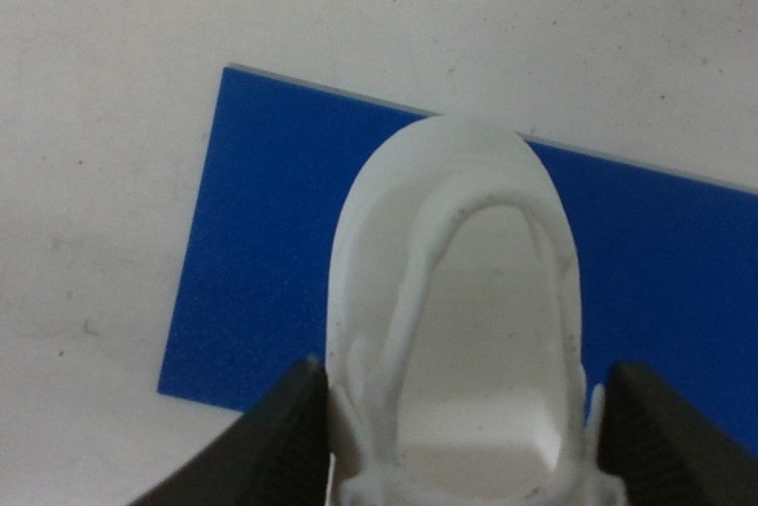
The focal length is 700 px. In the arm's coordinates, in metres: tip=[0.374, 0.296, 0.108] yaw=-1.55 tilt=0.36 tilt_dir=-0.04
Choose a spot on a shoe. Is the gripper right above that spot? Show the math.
Shoe: at (461, 313)
Spot straight below the gripper: (448, 399)
Error right in the image ≈ 0.003 m
Error up in the image ≈ 0.016 m
Image right, in the arm's axes = (cos(yaw), sin(yaw)) = (cos(-1.55), sin(-1.55)) = (0.021, -1.000)
Image up, in the arm's axes = (-sin(yaw), cos(yaw)) = (1.000, 0.021)
Move = error right × image right + error up × image up = 0.003 × (0.021, -1.000) + 0.016 × (1.000, 0.021) = (0.016, -0.003) m
New position = tip + move = (0.374, 0.296) + (0.016, -0.003) = (0.390, 0.293) m
Length of the move = √(0.016² + (-0.003)²) = 0.016 m
Lined up (within 0.02 m)? 0.016 < 0.02, so yes
